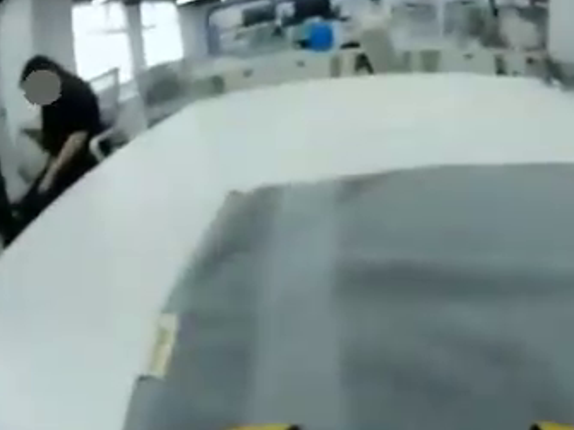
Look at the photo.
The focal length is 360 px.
pixel x=528, y=280 distance from lens: 17.0 cm.
the grey towel located at x=530, y=321 camera range: 14.6 cm.
